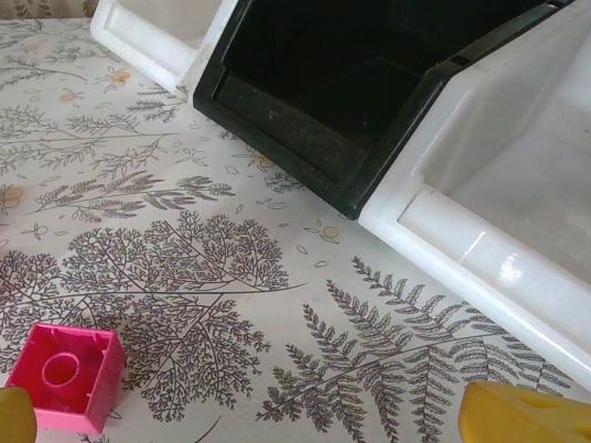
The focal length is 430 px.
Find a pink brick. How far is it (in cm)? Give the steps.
Location: (67, 376)
Edge pixels: (12, 370), (119, 385)
Apparent size = √((119 − 12)² + (385 − 370)²) = 108 px
Physical size ≈ 3.8 cm
Depth = focal length × physical size ÷ apparent size = 430 × 3.8 ÷ 108 = 15.1 cm
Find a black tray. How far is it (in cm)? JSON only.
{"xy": [294, 111], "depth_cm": 20.7}
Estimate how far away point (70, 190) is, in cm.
24.1
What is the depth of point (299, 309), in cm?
19.2
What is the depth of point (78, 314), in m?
0.190
